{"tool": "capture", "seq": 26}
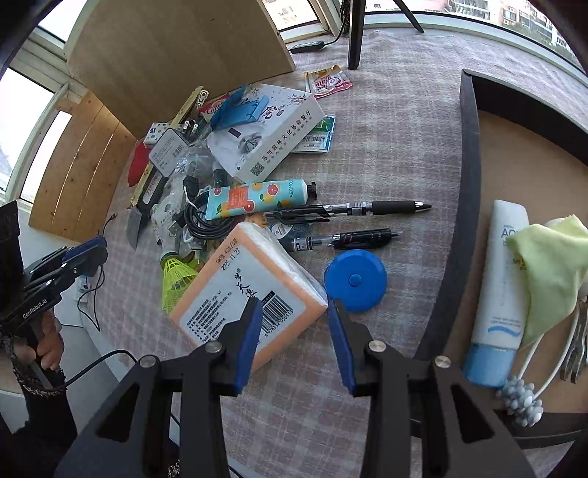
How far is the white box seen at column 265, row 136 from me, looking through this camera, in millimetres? 203 millimetres
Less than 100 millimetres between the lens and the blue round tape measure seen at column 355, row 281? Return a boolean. false
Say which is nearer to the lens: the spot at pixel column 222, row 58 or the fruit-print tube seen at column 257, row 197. the fruit-print tube seen at column 257, row 197
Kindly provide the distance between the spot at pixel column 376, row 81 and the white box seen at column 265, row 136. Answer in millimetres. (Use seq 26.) 167 millimetres
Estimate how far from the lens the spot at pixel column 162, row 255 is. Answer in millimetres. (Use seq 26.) 232 millimetres
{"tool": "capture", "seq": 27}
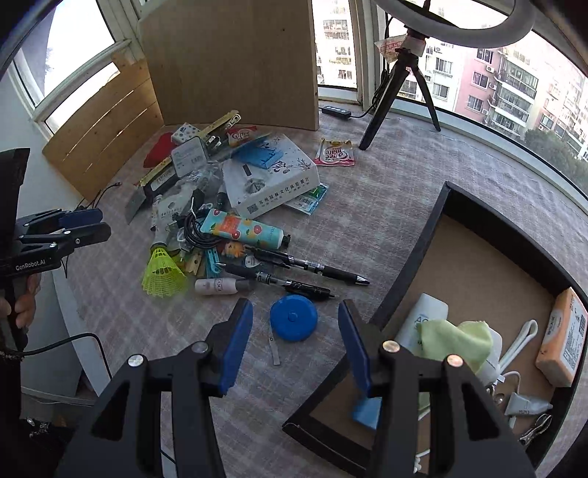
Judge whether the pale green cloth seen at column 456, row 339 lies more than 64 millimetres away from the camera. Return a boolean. true
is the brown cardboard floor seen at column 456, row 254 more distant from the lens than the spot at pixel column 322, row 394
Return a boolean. true
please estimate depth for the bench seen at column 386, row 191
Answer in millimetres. 293 millimetres
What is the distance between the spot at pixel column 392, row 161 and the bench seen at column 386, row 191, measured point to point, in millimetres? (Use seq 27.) 71 millimetres
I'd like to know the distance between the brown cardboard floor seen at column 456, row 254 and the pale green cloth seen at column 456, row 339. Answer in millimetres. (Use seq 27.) 129 millimetres
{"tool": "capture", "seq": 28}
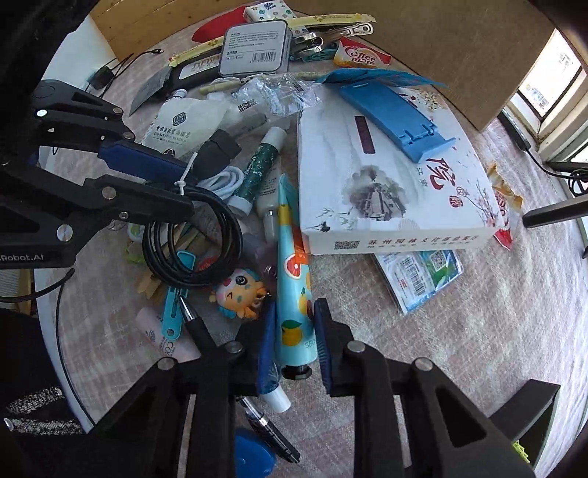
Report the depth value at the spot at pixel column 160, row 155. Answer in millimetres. 106 millimetres
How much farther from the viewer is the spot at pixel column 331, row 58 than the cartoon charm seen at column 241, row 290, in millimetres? 63 millimetres
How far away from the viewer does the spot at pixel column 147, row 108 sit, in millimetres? 203 millimetres
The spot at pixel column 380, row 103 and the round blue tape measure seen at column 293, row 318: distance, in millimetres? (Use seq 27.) 329 millimetres
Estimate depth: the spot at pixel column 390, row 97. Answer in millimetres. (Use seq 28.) 116 millimetres
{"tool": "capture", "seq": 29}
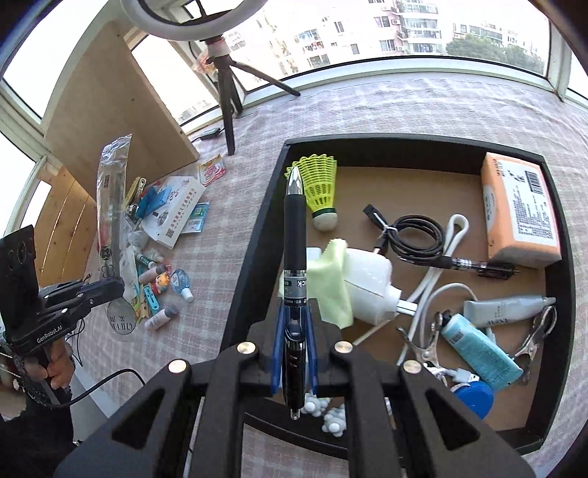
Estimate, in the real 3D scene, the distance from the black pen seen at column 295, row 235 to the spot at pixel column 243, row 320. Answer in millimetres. 137 millimetres
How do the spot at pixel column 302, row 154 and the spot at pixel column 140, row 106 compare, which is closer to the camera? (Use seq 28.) the spot at pixel column 302, row 154
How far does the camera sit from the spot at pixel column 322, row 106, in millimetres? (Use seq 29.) 351 millimetres
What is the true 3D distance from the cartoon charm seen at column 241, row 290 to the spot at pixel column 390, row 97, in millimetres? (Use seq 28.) 154 millimetres
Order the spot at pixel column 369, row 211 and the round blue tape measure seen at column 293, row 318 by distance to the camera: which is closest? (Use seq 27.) the round blue tape measure seen at column 293, row 318
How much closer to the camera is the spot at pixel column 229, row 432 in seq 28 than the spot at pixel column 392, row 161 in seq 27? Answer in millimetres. 276 millimetres
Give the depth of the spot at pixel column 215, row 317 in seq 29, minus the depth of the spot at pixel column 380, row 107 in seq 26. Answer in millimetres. 57 millimetres
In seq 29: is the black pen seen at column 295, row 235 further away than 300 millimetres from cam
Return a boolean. false
